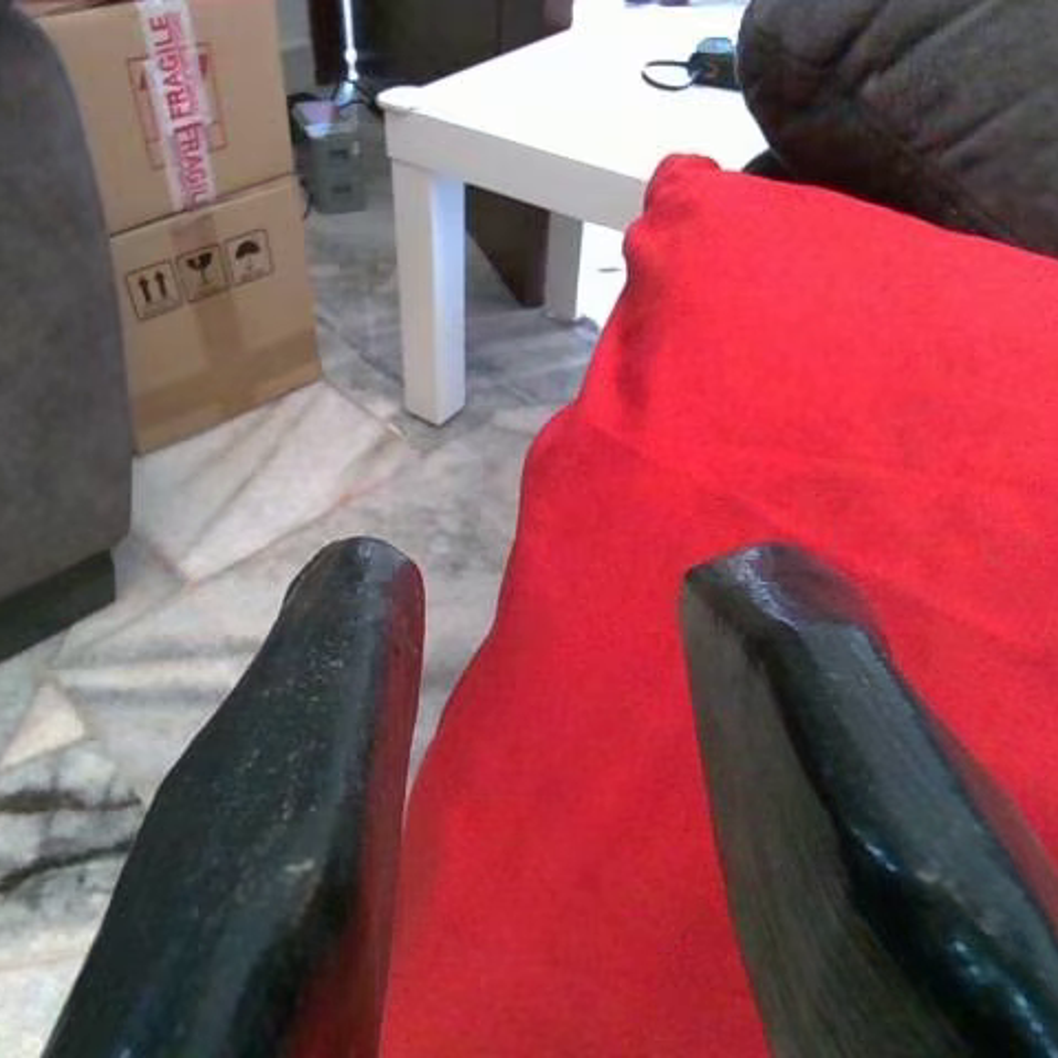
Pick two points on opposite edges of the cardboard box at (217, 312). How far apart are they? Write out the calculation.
Real size ≈ 21.8 cm
Edge pixels: (204, 210), (231, 417)
Apparent size = √((231 - 204)² + (417 - 210)²) = 209 px
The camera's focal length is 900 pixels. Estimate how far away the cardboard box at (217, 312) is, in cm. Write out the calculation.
Distance = focal length × real size / apparent size = 900 × 21.8 / 209 = 93.9 cm
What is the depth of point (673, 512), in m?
0.28
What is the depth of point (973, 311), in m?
0.25
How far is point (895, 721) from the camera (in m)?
0.06
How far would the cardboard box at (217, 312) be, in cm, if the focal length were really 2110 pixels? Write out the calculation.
Distance = focal length × real size / apparent size = 2110 × 21.8 / 209 = 220.1 cm
